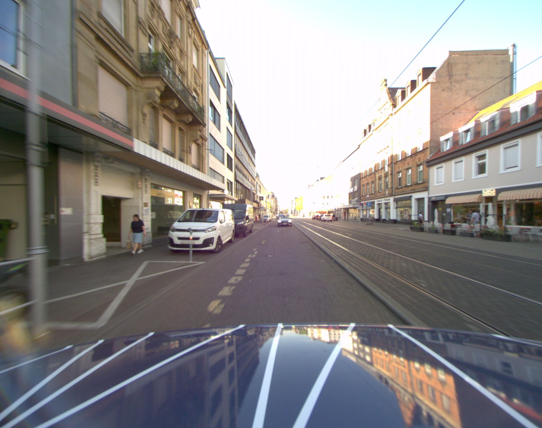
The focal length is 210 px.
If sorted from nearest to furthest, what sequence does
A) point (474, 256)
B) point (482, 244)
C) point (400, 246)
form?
point (474, 256) < point (400, 246) < point (482, 244)

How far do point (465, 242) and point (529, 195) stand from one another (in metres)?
6.40

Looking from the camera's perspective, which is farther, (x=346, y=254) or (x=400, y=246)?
(x=400, y=246)

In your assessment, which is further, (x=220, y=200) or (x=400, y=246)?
(x=220, y=200)

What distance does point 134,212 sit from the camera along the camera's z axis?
32.5 feet

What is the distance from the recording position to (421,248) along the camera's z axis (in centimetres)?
923

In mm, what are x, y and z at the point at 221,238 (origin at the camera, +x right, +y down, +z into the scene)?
(-2128, 1079, 9416)

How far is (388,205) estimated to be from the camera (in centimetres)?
3367

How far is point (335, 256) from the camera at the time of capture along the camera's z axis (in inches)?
305

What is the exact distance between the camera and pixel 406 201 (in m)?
29.0

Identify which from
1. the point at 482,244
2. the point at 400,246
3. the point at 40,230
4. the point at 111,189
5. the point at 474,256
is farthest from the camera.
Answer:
the point at 482,244

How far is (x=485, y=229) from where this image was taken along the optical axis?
46.3ft

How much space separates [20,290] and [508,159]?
24.6 meters

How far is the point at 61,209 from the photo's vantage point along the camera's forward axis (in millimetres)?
6452

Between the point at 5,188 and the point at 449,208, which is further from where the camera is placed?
the point at 449,208

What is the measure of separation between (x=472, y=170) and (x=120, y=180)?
1003 inches

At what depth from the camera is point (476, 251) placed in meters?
8.35

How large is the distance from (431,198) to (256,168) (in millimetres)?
38510

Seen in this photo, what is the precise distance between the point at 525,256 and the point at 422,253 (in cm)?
404

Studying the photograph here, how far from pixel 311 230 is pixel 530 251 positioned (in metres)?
13.7

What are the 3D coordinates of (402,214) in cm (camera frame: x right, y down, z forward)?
(2089, 2, 3297)

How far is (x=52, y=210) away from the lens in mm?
6300

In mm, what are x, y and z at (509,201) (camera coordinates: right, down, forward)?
(16802, -889, 14339)
